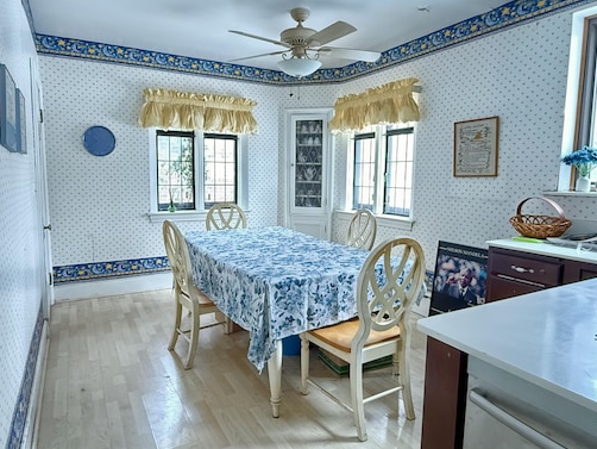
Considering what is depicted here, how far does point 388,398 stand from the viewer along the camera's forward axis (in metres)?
2.43

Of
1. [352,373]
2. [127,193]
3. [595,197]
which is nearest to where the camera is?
[352,373]

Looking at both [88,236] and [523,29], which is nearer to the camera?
[523,29]

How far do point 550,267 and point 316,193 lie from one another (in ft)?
10.2

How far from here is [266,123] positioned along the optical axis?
4989 millimetres

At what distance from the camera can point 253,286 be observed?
2.09 m

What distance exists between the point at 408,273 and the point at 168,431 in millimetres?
1567

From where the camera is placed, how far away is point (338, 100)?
4.70 meters

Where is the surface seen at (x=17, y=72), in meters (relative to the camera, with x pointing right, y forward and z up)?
(-1.51, 2.02, 0.82)

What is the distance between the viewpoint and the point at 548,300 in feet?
4.28

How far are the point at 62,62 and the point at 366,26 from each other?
2.99 m

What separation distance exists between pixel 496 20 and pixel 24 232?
3.65 m

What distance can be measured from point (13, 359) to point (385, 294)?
5.65ft

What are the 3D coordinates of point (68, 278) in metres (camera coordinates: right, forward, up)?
(-2.41, 4.01, -0.56)

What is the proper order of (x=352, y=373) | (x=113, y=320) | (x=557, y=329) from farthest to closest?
(x=113, y=320), (x=352, y=373), (x=557, y=329)

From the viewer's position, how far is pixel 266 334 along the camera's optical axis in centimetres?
204

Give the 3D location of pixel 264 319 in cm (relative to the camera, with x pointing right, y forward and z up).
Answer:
(-18, 203, -50)

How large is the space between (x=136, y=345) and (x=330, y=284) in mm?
1798

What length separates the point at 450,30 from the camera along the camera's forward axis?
3481 millimetres

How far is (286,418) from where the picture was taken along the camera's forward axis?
2.19 metres

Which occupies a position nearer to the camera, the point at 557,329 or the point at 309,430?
the point at 557,329

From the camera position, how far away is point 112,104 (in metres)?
4.07
